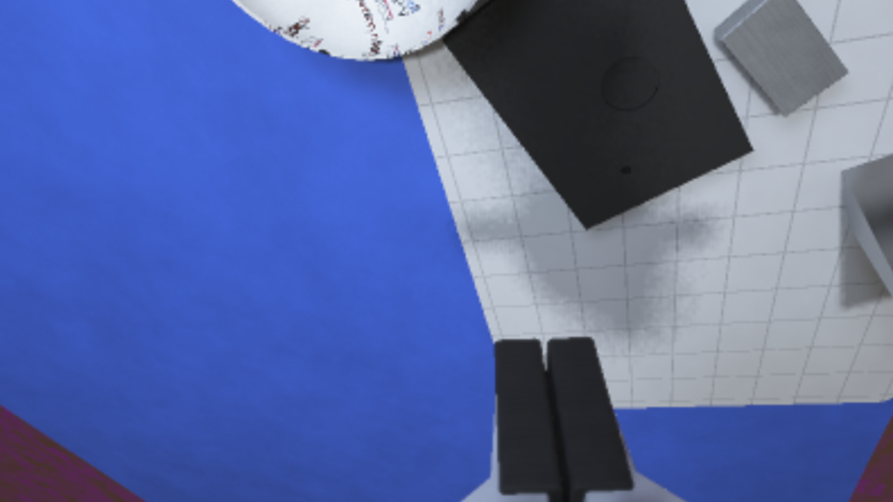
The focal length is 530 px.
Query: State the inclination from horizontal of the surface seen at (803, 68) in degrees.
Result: 0 deg.
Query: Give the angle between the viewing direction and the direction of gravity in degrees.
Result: 43 deg.
